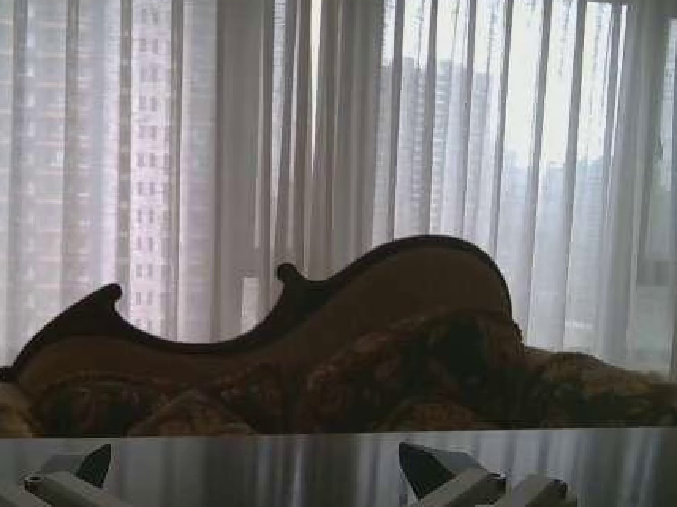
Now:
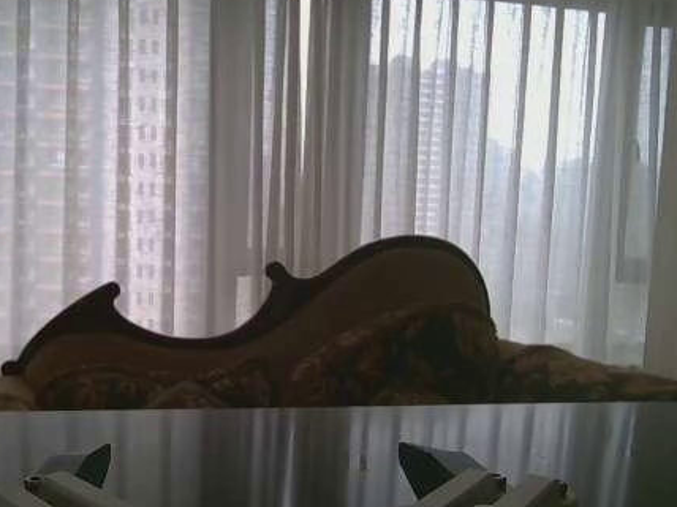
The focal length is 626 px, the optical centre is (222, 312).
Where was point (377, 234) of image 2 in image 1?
[390, 235]
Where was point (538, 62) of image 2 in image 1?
[558, 55]
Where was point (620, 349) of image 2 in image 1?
[642, 355]
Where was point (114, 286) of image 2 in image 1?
[115, 288]
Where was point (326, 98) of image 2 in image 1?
[338, 92]
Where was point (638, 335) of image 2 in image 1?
[663, 341]
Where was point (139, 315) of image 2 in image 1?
[141, 316]
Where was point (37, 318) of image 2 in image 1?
[35, 318]
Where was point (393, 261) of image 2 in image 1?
[410, 262]
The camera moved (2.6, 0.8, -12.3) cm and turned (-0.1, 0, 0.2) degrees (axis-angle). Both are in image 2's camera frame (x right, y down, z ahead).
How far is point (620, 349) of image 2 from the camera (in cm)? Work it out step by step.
In image 1: (642, 355)
Lens distortion: small
With the camera's turn undone = (642, 355) rotated by (0.1, 0, -0.2) degrees = (642, 352)
Parallax in x = 642 − 620 = 22 px
Pixels from centre = 642 − 222 = 420 px
Depth = (focal length × move right − pixels from centre × move ahead) ÷ parallax = (626 × 2.6 − 420 × (-12.3)) ÷ 22 = (1627.6 − (-5166)) ÷ 22 = 6793.6 ÷ 22 = 308.8 cm
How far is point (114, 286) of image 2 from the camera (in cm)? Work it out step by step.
In image 1: (115, 288)
Lens distortion: small
With the camera's turn undone = (115, 288) rotated by (0.1, 0, -0.2) degrees = (115, 287)
Parallax in x = 115 − 114 = 1 px, too small to triangulate
Depth by eye ≈ 202.7 cm
